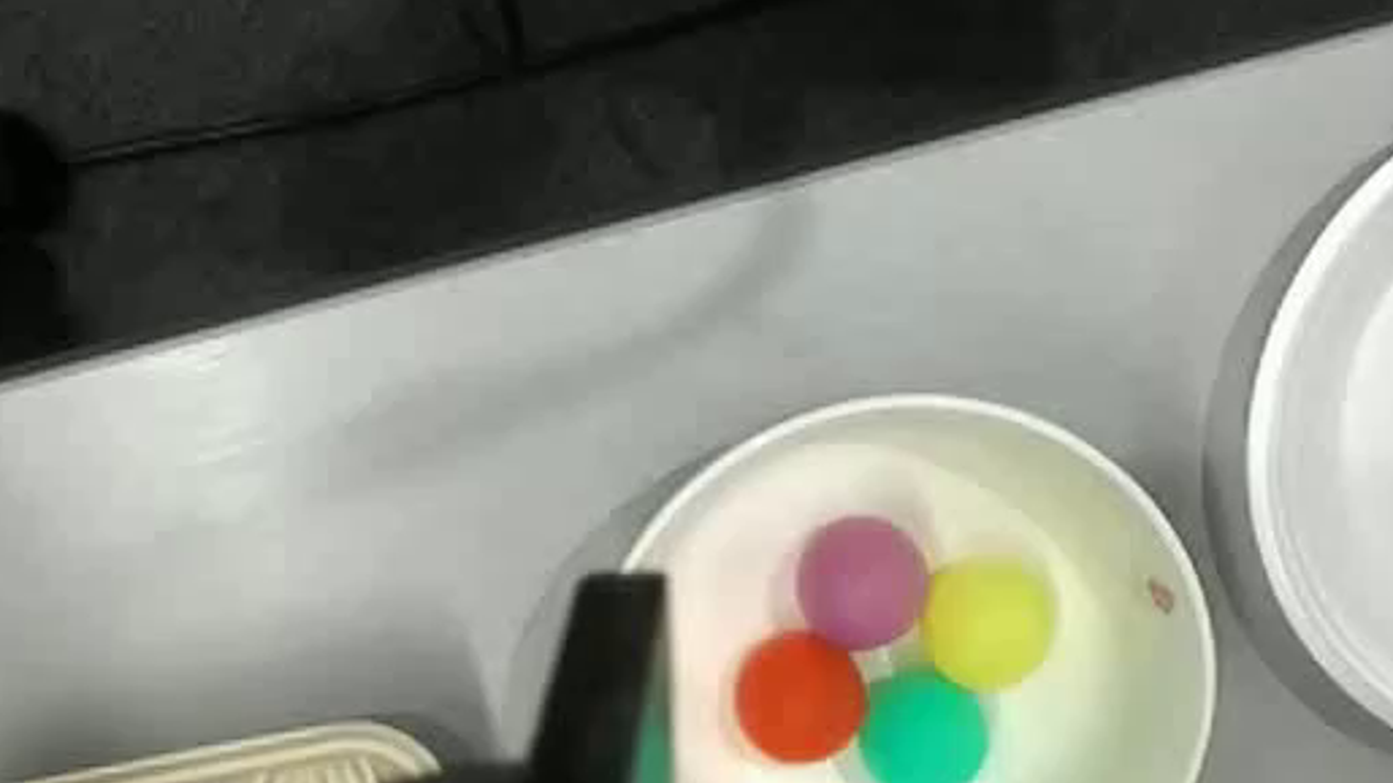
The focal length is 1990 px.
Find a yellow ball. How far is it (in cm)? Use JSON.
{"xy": [990, 619], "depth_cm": 57.9}
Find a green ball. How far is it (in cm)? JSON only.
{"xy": [920, 741], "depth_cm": 60.4}
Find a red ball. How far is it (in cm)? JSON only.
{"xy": [798, 686], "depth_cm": 60.3}
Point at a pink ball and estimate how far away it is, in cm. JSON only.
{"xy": [860, 578], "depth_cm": 58.8}
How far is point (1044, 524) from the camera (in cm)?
60.6
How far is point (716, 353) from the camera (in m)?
0.604
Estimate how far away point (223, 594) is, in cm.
60.8
